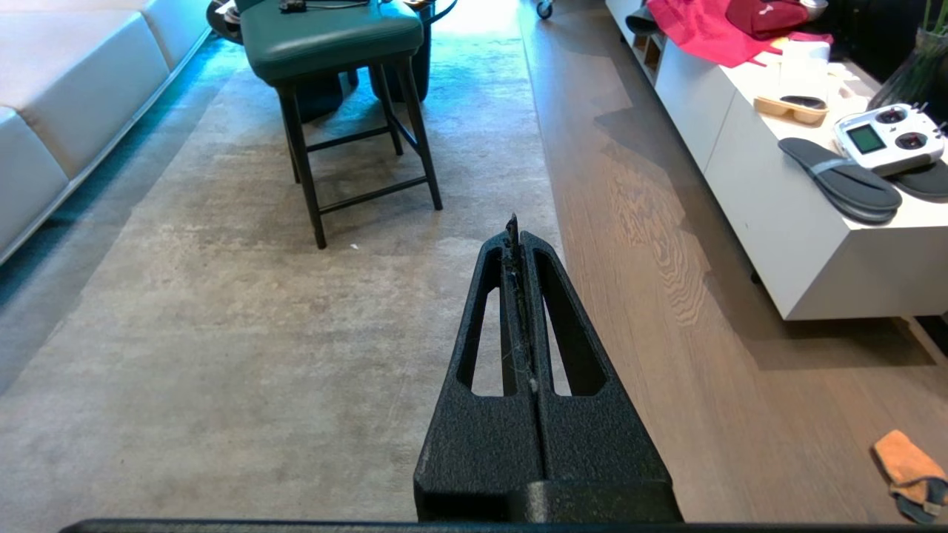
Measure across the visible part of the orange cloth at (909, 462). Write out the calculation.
Real size: about 10.2 cm
Opposite edges: (889, 485), (921, 450)
Size in pixels = sqrt((921 - 889)^2 + (485 - 450)^2) = 47 px
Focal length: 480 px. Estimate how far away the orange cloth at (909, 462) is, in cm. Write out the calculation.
Depth = focal length * real size / size in pixels = 480 * 10.2 / 47 = 104.2 cm
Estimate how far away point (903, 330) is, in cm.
124.4
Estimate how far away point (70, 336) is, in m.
1.319
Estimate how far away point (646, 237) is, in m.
1.507
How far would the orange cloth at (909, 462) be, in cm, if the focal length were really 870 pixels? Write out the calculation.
Depth = focal length * real size / size in pixels = 870 * 10.2 / 47 = 188.8 cm
